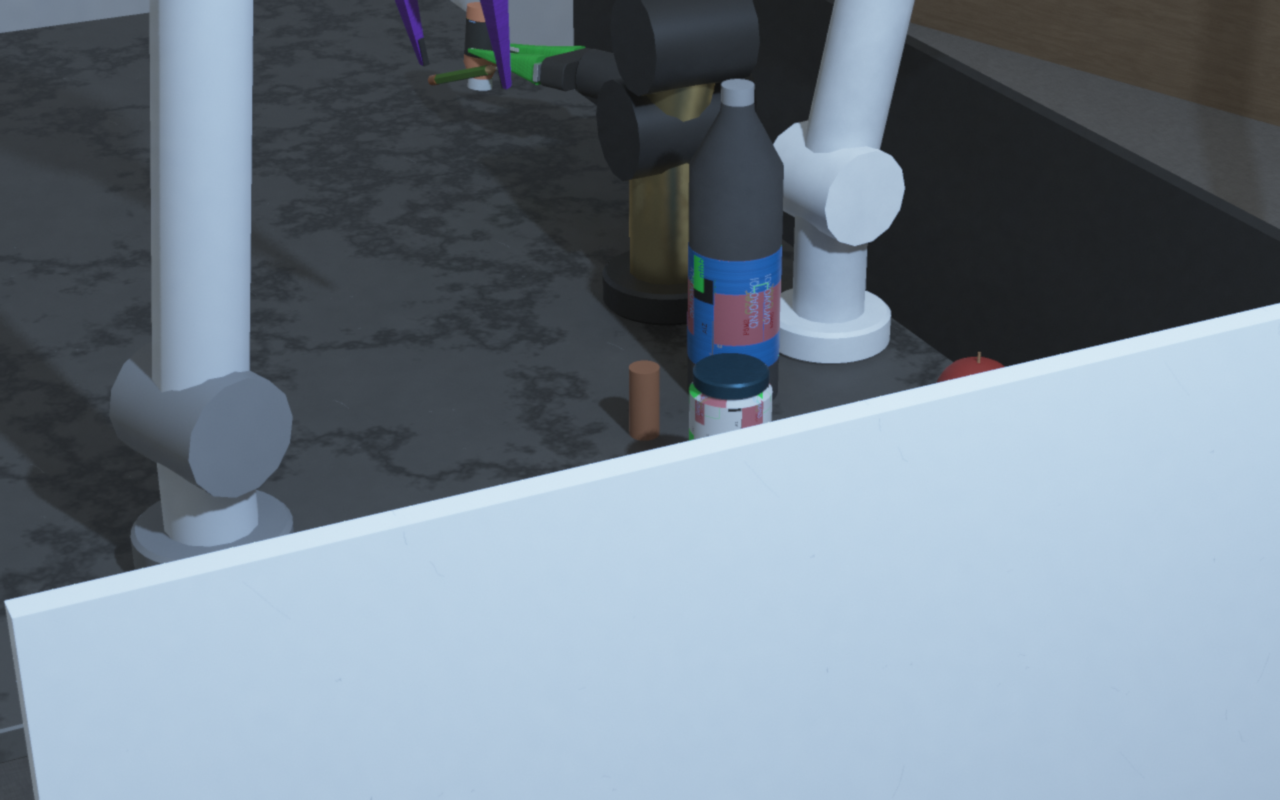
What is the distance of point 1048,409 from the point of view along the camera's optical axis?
1521mm

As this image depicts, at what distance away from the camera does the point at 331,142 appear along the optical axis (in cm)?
282.1

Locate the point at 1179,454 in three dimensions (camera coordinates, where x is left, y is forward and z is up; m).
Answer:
(-0.378, 1.595, -0.038)

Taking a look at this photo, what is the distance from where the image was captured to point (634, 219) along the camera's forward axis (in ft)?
7.665

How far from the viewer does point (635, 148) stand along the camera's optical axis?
2256 mm

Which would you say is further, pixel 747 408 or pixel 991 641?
pixel 747 408

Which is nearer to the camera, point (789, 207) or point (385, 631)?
point (385, 631)

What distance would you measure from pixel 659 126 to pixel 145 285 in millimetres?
598

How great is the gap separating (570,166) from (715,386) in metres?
0.899

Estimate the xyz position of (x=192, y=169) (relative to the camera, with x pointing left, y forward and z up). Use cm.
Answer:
(34.4, 174.8, 17.7)

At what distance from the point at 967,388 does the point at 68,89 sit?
1.840m

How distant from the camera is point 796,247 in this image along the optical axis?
2254mm

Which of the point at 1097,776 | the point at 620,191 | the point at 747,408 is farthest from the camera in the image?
the point at 620,191

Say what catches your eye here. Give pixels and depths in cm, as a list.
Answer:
- cylinder [644, 400]: 209.8 cm
- pencil [461, 74]: 195.4 cm

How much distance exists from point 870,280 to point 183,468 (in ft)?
4.278

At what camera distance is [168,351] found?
181.1cm

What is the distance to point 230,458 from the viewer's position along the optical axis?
1.832 meters

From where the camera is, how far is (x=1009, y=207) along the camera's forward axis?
8.519 ft
